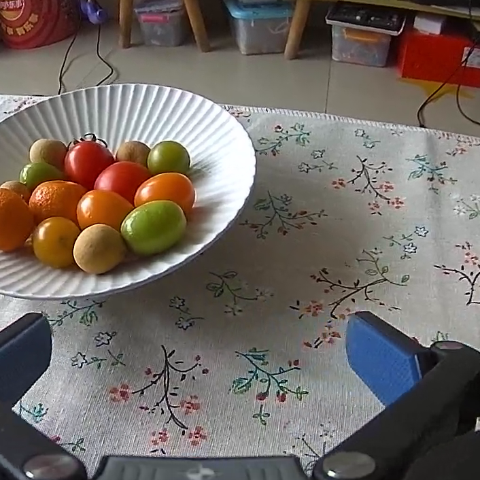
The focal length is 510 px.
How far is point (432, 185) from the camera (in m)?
0.34
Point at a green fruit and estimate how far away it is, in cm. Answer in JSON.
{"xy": [151, 228], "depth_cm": 25.8}
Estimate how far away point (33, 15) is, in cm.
132.4
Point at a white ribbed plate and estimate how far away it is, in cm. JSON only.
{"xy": [132, 111], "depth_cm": 37.9}
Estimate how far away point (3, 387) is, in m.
0.10
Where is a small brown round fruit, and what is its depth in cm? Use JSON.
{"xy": [132, 151], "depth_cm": 33.4}
